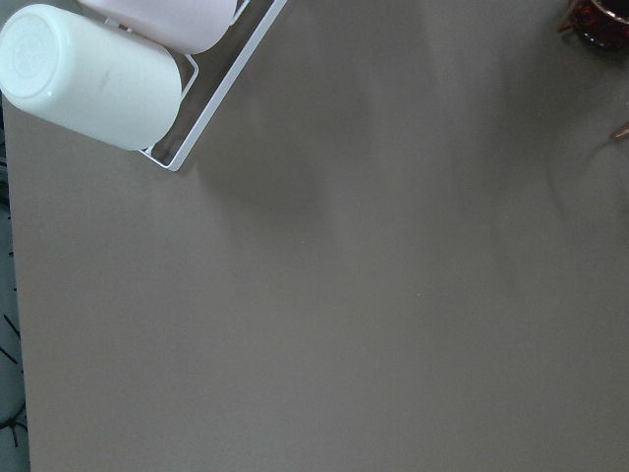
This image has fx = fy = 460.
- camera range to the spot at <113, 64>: 26 centimeters
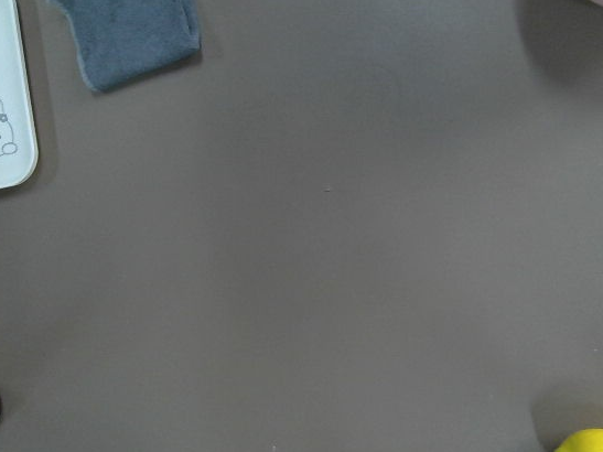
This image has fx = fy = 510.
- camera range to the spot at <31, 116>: 54 centimeters
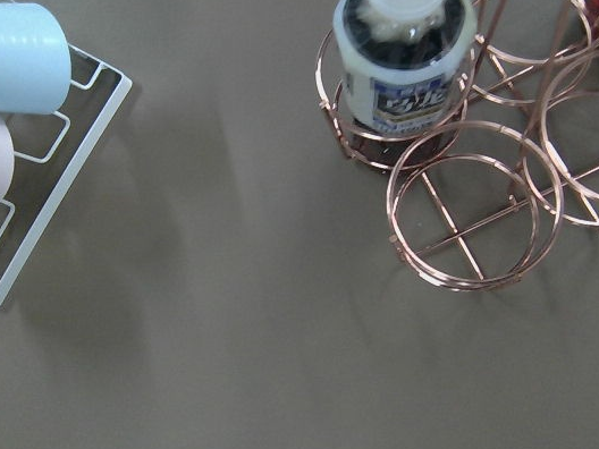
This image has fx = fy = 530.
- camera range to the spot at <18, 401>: 43 centimeters
